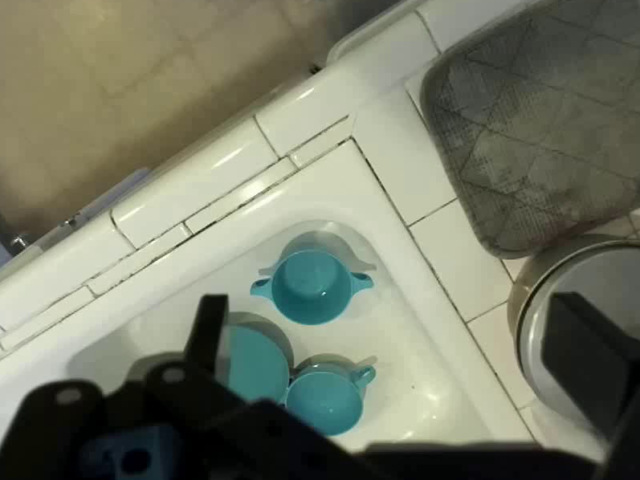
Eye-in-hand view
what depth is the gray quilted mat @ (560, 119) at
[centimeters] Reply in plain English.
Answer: Depth: 50.5 centimetres.
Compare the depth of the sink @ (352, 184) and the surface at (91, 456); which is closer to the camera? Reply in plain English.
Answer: The surface at (91, 456).
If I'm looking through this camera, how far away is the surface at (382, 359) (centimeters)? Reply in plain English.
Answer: The depth is 73.4 centimetres.
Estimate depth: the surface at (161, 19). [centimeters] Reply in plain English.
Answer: I'd estimate 139.2 centimetres.
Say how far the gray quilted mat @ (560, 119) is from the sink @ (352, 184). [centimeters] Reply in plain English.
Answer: approx 17.9 centimetres
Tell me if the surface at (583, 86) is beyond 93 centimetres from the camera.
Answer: nope
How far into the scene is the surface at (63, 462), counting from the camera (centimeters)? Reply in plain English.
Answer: The surface at (63, 462) sits about 8.8 centimetres away.
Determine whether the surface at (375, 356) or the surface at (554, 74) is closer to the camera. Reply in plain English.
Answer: Going with the surface at (554, 74).
